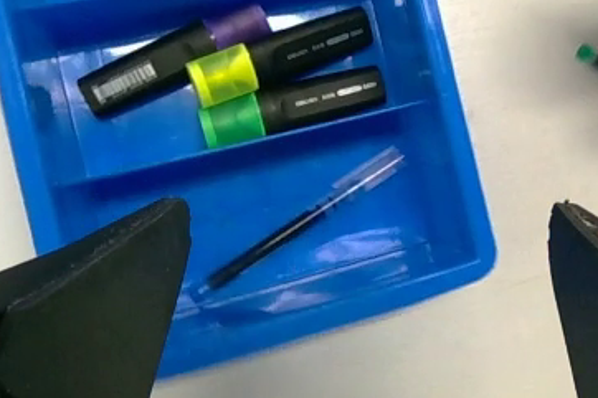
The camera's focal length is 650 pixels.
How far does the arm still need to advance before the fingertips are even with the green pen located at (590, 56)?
The green pen located at (590, 56) is 23.3 cm ahead.

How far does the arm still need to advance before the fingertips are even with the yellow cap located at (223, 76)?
The yellow cap located at (223, 76) is 16.3 cm ahead.

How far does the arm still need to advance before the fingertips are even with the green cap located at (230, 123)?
The green cap located at (230, 123) is 14.9 cm ahead.

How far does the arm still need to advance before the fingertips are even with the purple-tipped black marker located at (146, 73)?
The purple-tipped black marker located at (146, 73) is 16.4 cm ahead.

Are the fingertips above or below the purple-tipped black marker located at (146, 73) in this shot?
In the shot, the fingertips are below the purple-tipped black marker located at (146, 73).

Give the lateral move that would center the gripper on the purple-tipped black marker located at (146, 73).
About 12.5 cm to the left.

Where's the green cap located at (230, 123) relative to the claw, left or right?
Looks like left.

